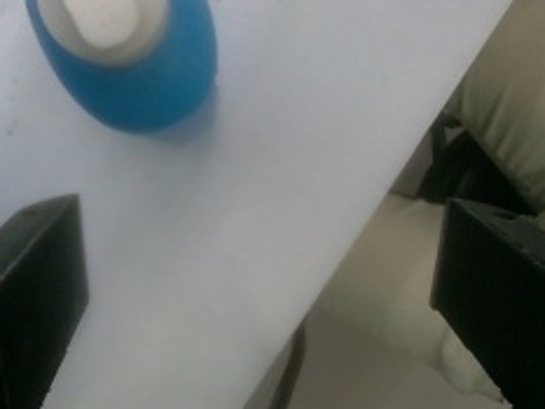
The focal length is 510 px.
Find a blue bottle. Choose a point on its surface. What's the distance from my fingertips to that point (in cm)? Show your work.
Where the fingertips would meet: at (254, 244), depth: about 11.4 cm
Blue bottle: at (118, 10), depth: about 11.7 cm
Ahead = object depth - fingertip depth = 11.7 - 11.4 = 0.3 cm
Right of the fingertips: about -3.1 cm
Down from the fingertips: about -5.4 cm
Total distance = sqrt(ahead^2 + right^2 + down^2) = sqrt(0.3^2 + (-3.1)^2 + (-5.4)^2) = 6.2 cm
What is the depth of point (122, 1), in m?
0.117
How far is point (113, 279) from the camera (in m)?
0.330
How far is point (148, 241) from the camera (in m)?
0.326
